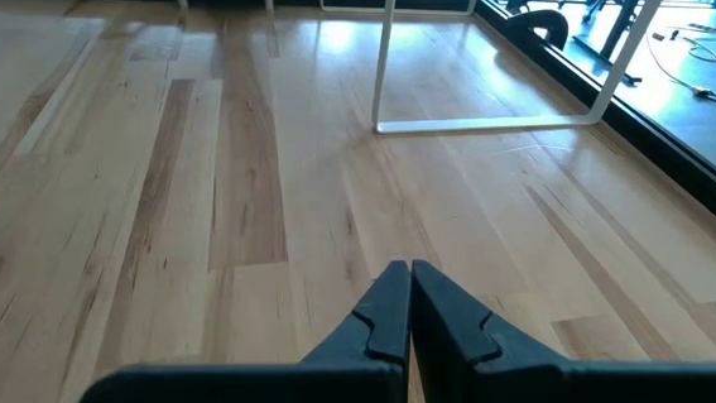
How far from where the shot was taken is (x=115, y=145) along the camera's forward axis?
1.004 ft

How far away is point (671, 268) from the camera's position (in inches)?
10.05

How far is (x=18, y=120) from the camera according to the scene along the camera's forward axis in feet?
1.047

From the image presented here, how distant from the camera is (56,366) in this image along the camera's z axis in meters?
0.184

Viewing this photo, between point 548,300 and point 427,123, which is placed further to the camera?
point 427,123

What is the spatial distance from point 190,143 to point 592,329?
292 millimetres

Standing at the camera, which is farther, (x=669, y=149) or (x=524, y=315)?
(x=669, y=149)

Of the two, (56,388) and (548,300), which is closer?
(56,388)

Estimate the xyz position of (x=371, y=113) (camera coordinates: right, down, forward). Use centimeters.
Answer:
(1.3, -7.8, 37.2)

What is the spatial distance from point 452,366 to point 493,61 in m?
0.483

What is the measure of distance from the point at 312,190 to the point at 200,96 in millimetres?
157

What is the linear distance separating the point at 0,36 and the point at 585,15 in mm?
3843

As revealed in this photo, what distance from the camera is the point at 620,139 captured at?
0.373 meters

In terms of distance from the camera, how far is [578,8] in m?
3.346

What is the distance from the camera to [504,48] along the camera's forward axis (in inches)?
20.54

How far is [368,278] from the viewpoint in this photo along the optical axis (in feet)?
0.763

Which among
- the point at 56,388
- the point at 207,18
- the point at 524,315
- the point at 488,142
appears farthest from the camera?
the point at 207,18

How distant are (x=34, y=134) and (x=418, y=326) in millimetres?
339

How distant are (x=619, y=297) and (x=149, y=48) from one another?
18.26 inches

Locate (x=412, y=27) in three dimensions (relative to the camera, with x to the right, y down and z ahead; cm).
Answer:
(7.2, -22.8, 54.7)

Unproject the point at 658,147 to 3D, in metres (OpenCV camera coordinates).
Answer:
(0.257, -0.047, 0.345)

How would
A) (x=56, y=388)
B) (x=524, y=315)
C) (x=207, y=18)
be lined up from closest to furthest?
(x=56, y=388)
(x=524, y=315)
(x=207, y=18)

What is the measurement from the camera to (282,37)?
48.1cm
